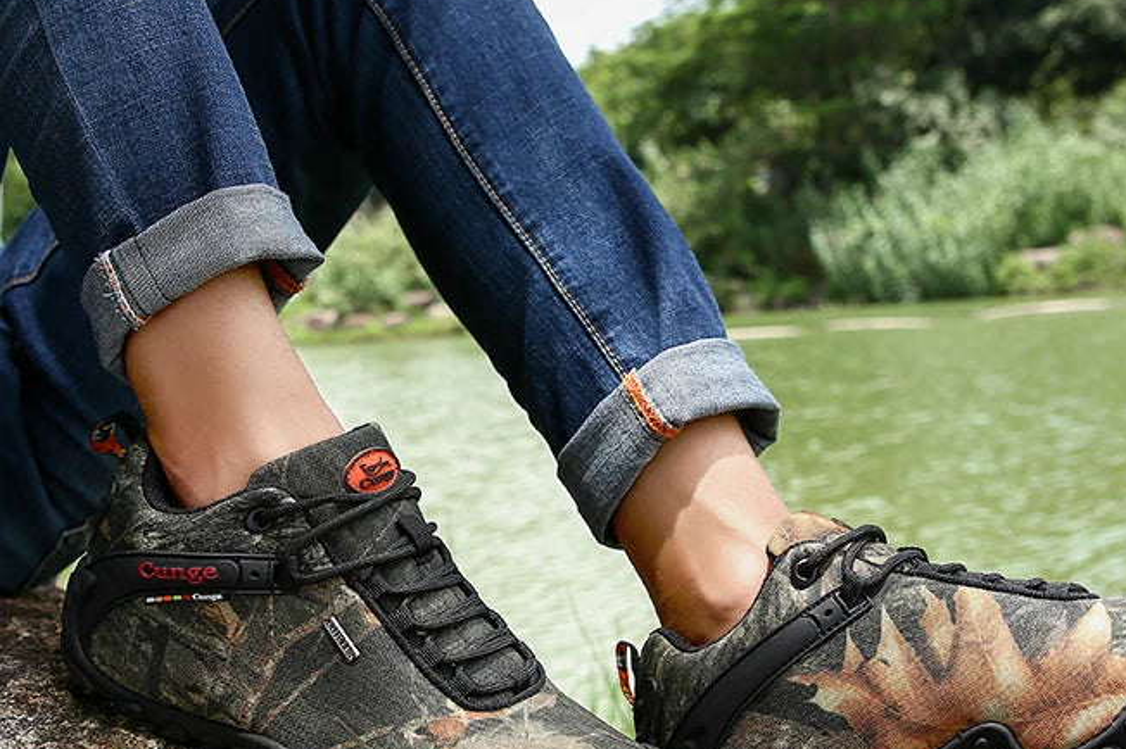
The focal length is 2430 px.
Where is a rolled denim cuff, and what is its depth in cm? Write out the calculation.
Location: (194, 261)
Edges: (87, 308), (296, 216)
Size in the image = sqrt((296 - 87)^2 + (308 - 216)^2) = 228 px
Actual size: about 9.3 cm
Depth = focal length * actual size / size in the image = 2430 * 9.3 / 228 = 99.1 cm
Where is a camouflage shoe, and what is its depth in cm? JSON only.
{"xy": [936, 694], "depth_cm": 102.9}
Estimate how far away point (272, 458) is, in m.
1.01
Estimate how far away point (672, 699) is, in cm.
107.1
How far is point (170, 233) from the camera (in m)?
0.99
